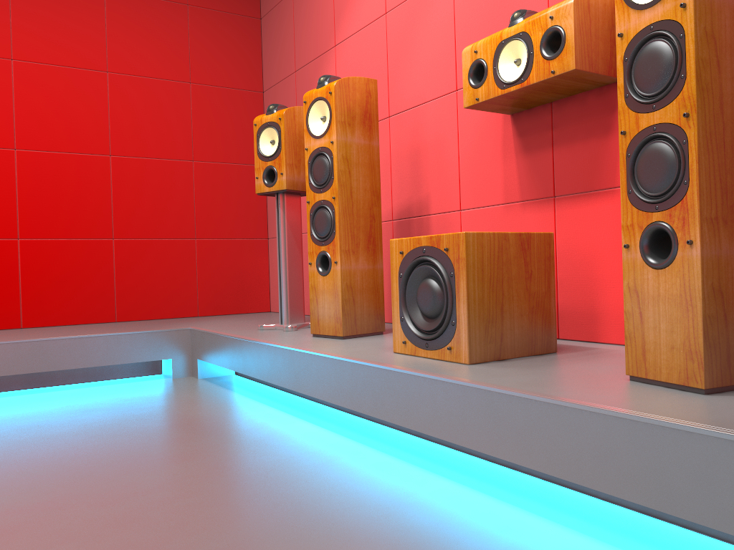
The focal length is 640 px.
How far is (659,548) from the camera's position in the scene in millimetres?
1135

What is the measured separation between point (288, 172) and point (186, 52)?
170 cm

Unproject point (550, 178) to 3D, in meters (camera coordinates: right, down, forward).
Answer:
(0.65, -0.34, 2.24)

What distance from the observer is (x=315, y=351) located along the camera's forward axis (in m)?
2.10

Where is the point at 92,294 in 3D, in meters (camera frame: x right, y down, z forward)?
(-1.62, 0.12, 3.74)

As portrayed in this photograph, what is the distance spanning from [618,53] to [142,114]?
3.20 meters

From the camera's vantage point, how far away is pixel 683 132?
126cm

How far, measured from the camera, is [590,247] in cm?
210

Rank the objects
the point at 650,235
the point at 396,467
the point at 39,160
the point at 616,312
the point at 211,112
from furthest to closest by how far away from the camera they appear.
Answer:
the point at 211,112 → the point at 39,160 → the point at 616,312 → the point at 396,467 → the point at 650,235

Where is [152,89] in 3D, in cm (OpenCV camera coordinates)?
(-133, -115, 394)

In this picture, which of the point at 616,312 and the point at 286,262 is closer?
the point at 616,312

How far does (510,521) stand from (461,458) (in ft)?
1.42

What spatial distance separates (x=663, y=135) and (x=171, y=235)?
10.7ft

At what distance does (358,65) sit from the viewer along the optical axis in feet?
10.8

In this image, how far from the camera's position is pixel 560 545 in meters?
1.16

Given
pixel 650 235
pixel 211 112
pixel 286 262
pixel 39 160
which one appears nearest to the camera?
pixel 650 235

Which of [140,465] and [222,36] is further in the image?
[222,36]

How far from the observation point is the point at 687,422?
3.34ft

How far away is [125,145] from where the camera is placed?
3.85 m

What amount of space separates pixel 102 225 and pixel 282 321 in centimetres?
151

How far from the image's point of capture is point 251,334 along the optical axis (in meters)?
2.77

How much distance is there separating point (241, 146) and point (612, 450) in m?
3.57

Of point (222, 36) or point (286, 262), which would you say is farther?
point (222, 36)
